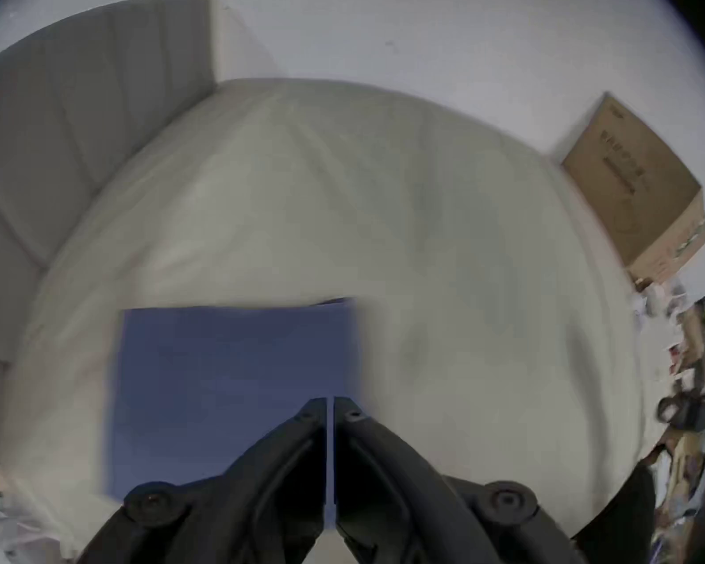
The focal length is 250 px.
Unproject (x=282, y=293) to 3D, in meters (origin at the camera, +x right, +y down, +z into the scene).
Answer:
(-0.069, 0.011, 0.239)

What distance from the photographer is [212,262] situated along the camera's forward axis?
24.1cm

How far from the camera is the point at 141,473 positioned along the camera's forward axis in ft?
0.364

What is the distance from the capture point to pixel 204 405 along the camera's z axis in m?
0.155

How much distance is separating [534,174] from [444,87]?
432mm

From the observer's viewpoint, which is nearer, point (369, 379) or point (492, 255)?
point (369, 379)

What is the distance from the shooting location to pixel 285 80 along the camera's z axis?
2.109 feet

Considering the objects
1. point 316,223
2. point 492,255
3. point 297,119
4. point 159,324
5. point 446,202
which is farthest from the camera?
point 297,119

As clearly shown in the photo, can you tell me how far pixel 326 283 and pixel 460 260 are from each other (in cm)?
18.3

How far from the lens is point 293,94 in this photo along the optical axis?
560 mm

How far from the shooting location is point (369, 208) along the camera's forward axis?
330 mm

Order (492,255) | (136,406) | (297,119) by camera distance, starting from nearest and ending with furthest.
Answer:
(136,406) < (492,255) < (297,119)

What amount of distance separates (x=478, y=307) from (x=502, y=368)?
7.8 cm

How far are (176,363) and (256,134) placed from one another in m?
0.416

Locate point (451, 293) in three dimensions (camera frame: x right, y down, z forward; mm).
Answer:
(116, 12, 283)

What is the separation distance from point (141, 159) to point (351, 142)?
403 millimetres

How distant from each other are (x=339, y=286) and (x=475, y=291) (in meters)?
0.171

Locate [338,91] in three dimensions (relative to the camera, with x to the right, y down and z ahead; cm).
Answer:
(-2.9, -57.3, 61.9)

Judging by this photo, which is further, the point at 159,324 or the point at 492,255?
the point at 492,255

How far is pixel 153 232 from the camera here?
24.6 centimetres

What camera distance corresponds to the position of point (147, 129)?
0.360 metres

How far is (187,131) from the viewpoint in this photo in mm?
391
